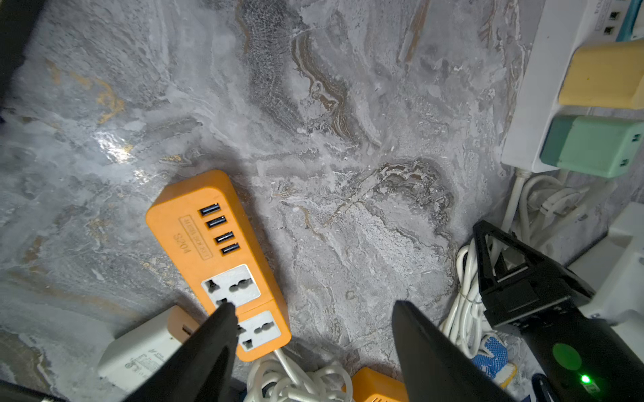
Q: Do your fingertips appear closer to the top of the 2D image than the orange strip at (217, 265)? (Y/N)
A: N
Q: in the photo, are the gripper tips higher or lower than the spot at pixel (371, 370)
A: higher
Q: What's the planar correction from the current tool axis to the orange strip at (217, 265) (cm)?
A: left: 7.1 centimetres, then down: 3.0 centimetres
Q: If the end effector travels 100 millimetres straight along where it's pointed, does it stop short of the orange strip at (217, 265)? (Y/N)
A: N
